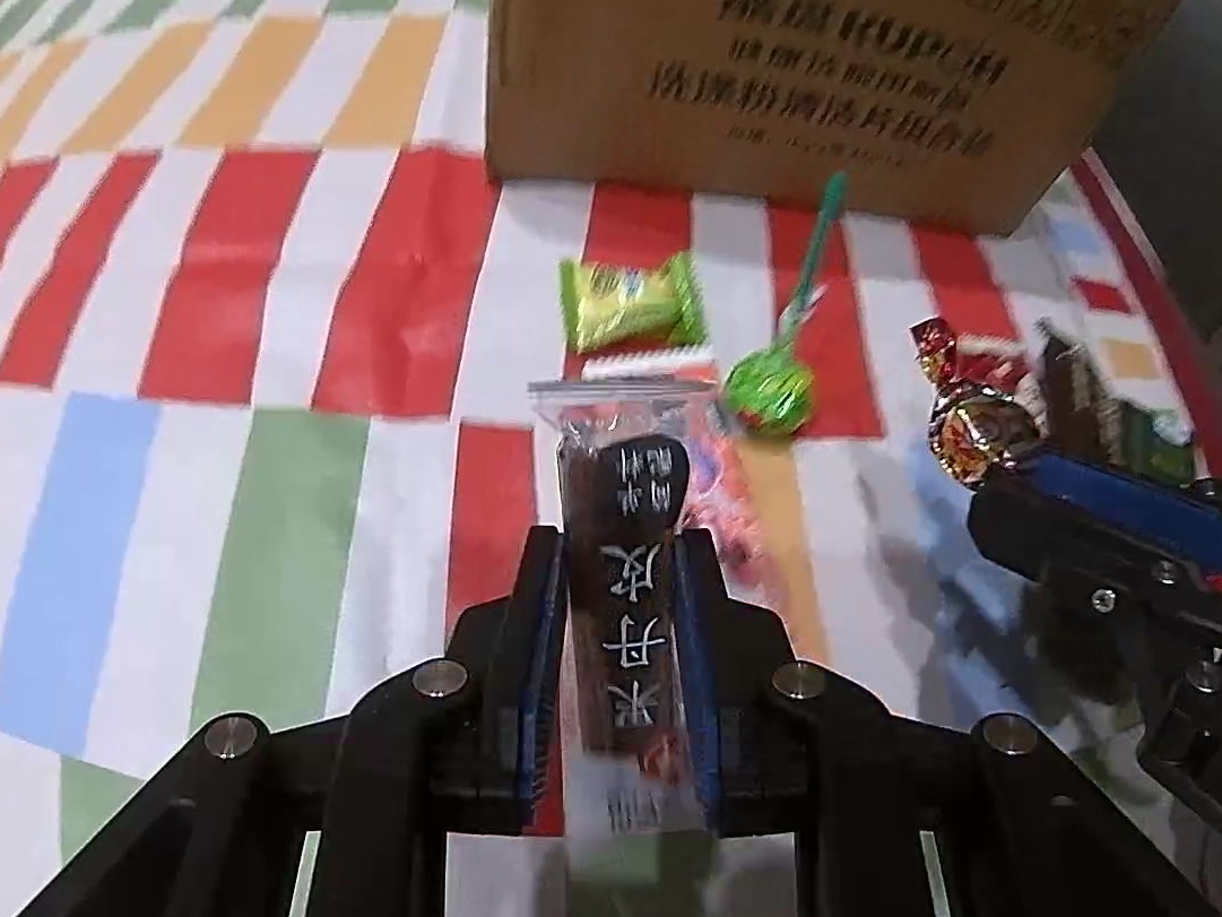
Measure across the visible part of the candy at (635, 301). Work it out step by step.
Physical span: about 4.3 cm
Edge pixels: (562, 307), (700, 296)
Span in pixels = sqrt((700 - 562)^2 + (307 - 296)^2) = 138 px
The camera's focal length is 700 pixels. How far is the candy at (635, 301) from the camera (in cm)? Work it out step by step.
Distance = focal length * physical span / span in pixels = 700 * 4.3 / 138 = 21.8 cm
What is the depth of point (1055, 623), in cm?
16.2
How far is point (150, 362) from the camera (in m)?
0.185
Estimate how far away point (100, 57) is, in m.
0.268
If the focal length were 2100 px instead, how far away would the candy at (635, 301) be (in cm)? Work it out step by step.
Distance = focal length * physical span / span in pixels = 2100 * 4.3 / 138 = 65.4 cm
